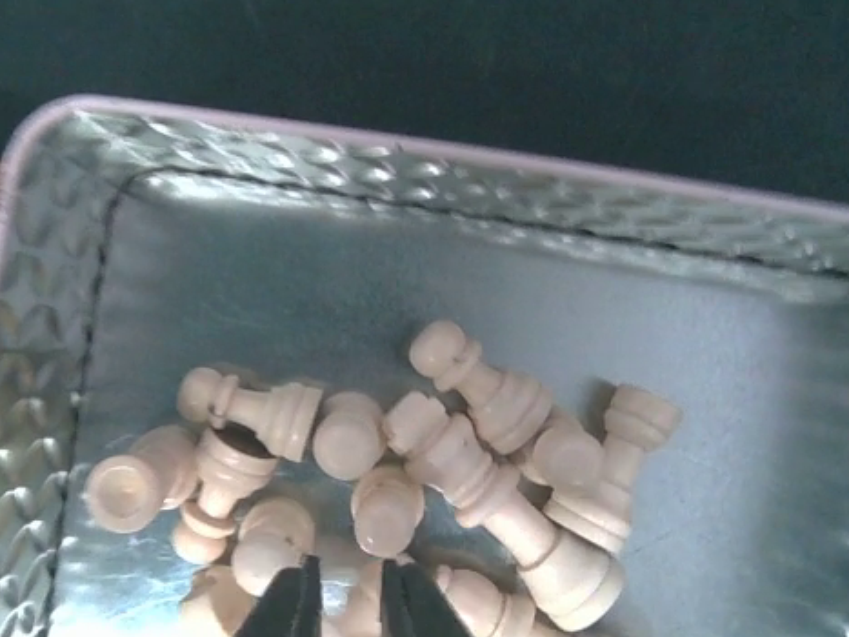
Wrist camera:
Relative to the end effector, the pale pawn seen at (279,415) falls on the left.
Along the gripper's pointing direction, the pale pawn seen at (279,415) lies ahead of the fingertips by 4.7 cm.
